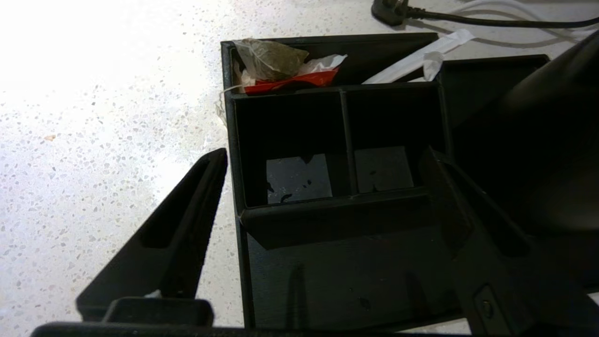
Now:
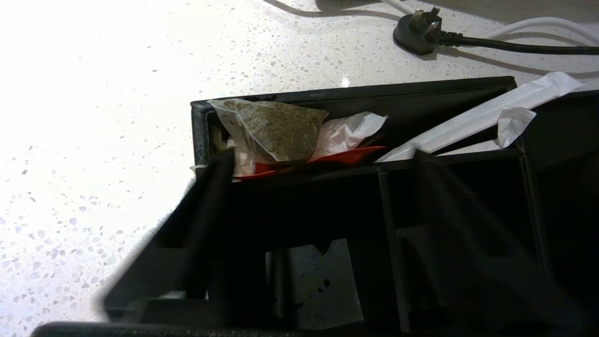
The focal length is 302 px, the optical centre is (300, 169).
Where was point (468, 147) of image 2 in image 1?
[405, 82]
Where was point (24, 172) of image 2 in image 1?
[93, 103]
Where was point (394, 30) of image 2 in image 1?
[372, 5]
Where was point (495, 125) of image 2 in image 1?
[422, 65]
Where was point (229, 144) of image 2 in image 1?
[243, 73]
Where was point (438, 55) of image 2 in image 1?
[406, 26]
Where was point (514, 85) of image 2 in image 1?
[437, 38]
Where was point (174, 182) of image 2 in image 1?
[201, 113]
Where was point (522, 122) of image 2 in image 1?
[439, 62]
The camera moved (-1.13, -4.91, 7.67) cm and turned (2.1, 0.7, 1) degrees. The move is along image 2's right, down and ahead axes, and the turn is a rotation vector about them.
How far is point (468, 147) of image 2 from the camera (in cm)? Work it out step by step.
Same point in image 1: (405, 82)
Lens distortion: small
Without the rotation = (405, 82) rotated by (-2.1, -0.7, -1) degrees = (398, 92)
Parallax in x = 398 - 468 = -70 px
Pixels from centre = 398 - 300 = 98 px
Depth = (focal length * move right - pixels from centre * move ahead) / parallax = (302 * (-1.13) - 98 * 7.67) / (-70) = (-341.26 - 751.66) / (-70) = -1092.92 / (-70) = 15.6 cm
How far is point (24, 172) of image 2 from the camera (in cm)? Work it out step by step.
Same point in image 1: (93, 103)
Lens distortion: small
Without the rotation = (93, 103) rotated by (-2.1, -0.7, -1) degrees = (88, 118)
Parallax in x = 88 - 24 = 64 px
Pixels from centre = 88 - 300 = -212 px
Depth = (focal length * move right - pixels from centre * move ahead) / parallax = (302 * (-1.13) - (-212) * 7.67) / 64 = (-341.26 - (-1626.04)) / 64 = 1284.78 / 64 = 20.1 cm
